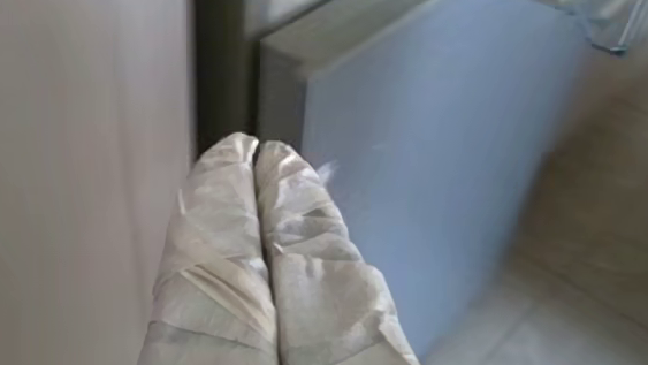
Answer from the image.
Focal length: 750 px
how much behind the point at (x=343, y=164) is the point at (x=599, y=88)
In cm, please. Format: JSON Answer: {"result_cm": 104.9}
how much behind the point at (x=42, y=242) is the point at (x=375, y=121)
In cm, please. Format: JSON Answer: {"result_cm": 13.2}
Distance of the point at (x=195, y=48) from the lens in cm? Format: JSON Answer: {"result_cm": 59.2}
